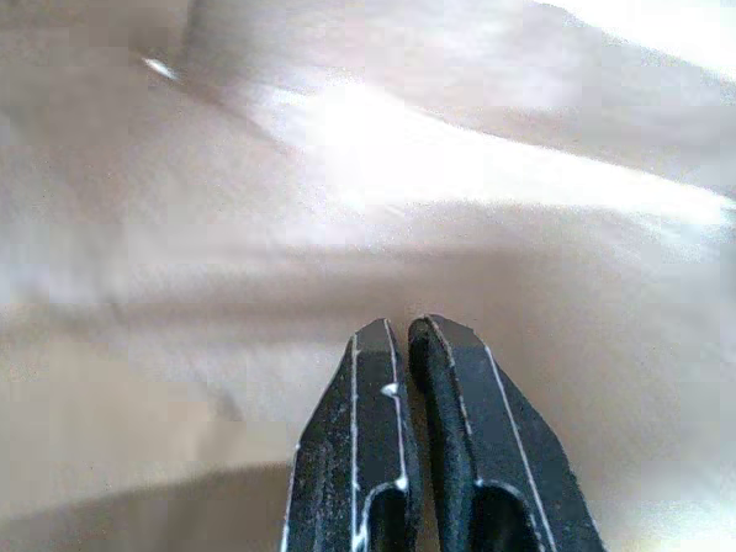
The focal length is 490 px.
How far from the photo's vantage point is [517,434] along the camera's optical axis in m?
0.066

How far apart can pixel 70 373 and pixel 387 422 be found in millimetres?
60

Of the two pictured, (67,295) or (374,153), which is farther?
(374,153)

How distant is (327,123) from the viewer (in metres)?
0.143

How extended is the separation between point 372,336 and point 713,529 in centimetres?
7.9

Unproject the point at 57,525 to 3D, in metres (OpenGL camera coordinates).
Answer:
(-0.052, -0.042, -0.079)

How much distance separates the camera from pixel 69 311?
89 millimetres

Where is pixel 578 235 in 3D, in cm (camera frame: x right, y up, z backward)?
(6.2, 1.2, -14.3)

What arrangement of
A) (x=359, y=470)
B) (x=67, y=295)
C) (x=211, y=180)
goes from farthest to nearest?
(x=211, y=180)
(x=67, y=295)
(x=359, y=470)

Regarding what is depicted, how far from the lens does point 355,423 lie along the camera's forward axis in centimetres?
6.6

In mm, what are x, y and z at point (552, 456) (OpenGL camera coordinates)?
(24, -24, -64)

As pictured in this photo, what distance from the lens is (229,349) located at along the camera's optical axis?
9.4cm

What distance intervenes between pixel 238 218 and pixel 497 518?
0.083m

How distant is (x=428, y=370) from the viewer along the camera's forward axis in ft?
0.277

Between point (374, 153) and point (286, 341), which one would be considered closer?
point (286, 341)

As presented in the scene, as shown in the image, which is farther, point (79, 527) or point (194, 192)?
point (194, 192)

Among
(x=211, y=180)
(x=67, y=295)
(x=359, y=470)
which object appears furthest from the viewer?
(x=211, y=180)

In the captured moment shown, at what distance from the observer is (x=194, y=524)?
0.084 meters

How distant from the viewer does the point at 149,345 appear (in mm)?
89

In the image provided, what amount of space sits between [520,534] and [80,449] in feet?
0.234

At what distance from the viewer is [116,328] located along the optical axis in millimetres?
90

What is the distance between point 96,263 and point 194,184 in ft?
0.117
